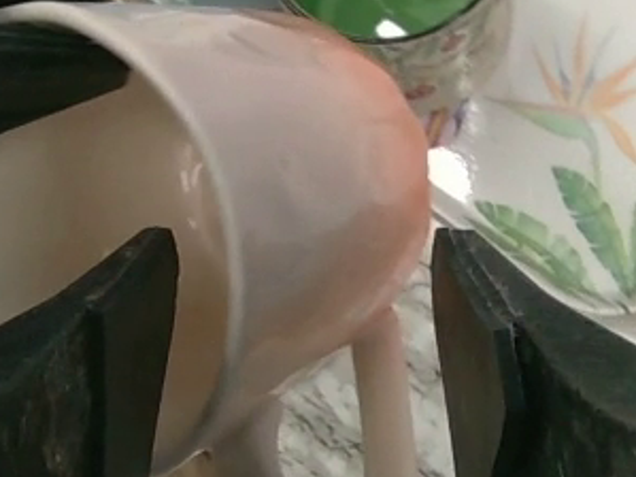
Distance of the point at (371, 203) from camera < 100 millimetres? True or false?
False.
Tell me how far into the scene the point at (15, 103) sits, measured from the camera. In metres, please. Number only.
0.153
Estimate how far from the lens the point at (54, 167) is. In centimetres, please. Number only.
19.1
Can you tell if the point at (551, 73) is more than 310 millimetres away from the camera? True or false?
True.
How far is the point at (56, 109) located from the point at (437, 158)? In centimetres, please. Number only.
26.6
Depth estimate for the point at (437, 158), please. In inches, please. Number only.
16.0
